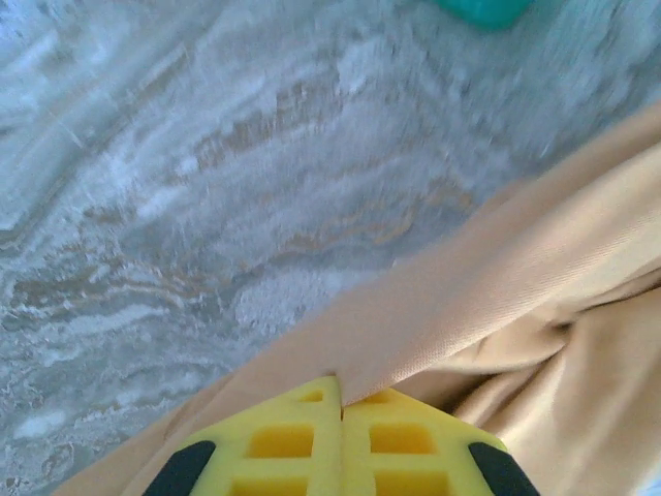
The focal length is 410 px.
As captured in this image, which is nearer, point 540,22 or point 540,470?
point 540,470

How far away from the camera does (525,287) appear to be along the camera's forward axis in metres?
0.103

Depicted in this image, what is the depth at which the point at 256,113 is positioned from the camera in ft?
0.962

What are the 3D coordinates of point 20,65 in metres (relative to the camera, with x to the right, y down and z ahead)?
(-0.262, -0.152, 0.333)

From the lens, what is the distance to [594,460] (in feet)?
0.565

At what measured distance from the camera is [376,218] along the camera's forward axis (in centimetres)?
26.0

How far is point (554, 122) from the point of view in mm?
266

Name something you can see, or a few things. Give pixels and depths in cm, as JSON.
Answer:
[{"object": "t-shirt", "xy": [497, 299], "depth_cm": 10.1}]

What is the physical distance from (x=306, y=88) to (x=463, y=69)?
0.369 feet

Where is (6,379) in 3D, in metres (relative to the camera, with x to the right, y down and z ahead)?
(-0.210, 0.084, 0.256)

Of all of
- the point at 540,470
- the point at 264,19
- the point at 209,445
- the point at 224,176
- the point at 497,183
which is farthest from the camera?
the point at 264,19

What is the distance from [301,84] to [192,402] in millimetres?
227

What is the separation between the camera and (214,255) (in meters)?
0.265

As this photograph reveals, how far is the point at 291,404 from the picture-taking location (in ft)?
0.251

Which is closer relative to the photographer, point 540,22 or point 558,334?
point 558,334

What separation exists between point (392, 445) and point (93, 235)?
277 mm

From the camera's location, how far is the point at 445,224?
25.4 cm

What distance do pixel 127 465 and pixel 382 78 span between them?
295 millimetres
